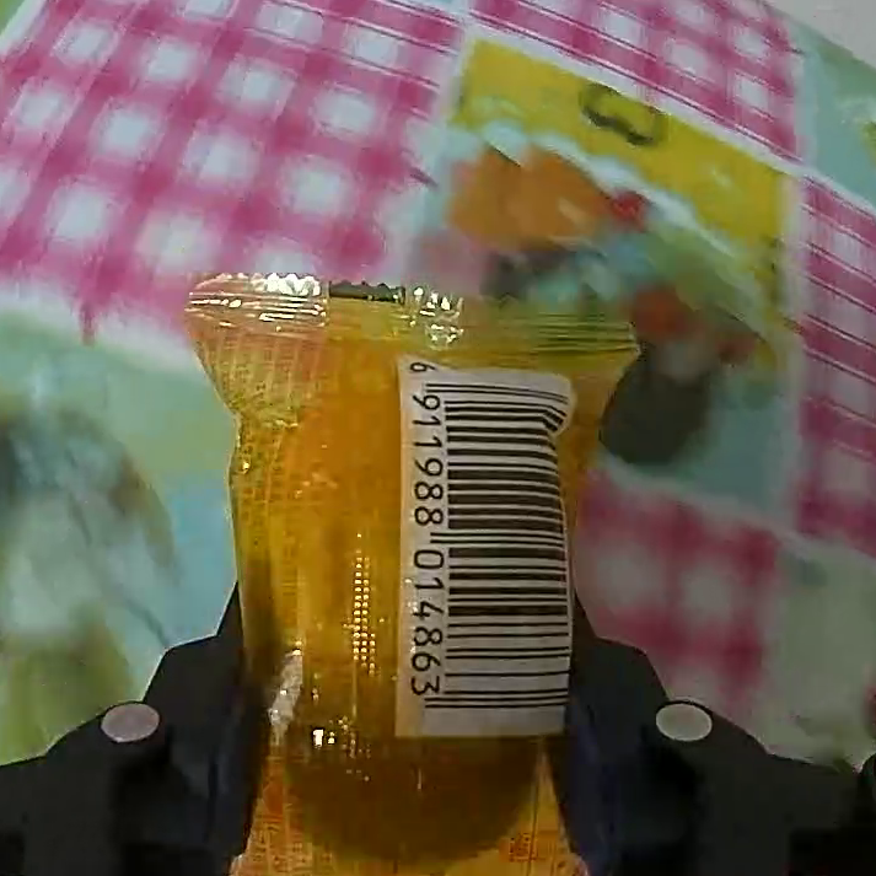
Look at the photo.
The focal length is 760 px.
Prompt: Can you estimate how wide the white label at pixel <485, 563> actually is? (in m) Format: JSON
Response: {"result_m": 0.02}

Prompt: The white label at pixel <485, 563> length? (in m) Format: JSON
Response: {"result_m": 0.05}

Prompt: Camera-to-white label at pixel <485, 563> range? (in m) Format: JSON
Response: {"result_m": 0.09}

